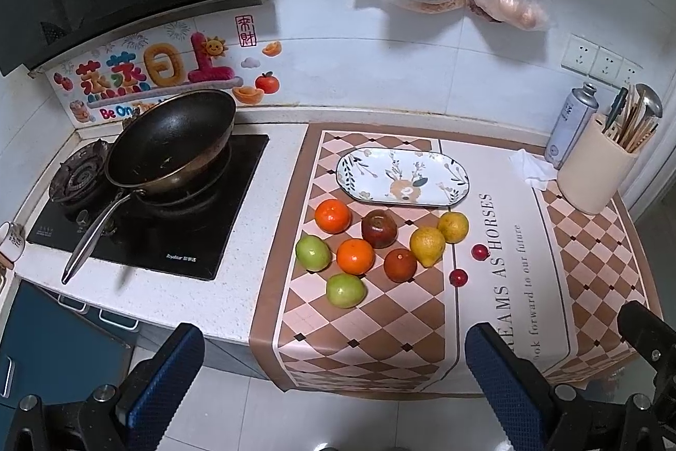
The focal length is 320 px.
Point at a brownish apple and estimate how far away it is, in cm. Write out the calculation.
Location: (379, 229)
Endpoints: (379, 209), (379, 248)
Apparent span = 248 - 209 = 39 px
Actual span ~ 6.6 cm
Distance = focal length * actual span / apparent span = 320 * 6.6 / 39 = 54.2 cm
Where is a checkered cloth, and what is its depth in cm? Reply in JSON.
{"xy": [384, 344], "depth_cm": 46.0}
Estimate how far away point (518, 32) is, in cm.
49.8
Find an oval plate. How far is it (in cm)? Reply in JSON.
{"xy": [379, 176], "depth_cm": 65.3}
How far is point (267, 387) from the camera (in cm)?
111.7
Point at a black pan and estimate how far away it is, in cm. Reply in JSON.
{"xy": [169, 145], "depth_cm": 66.3}
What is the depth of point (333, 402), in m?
1.072
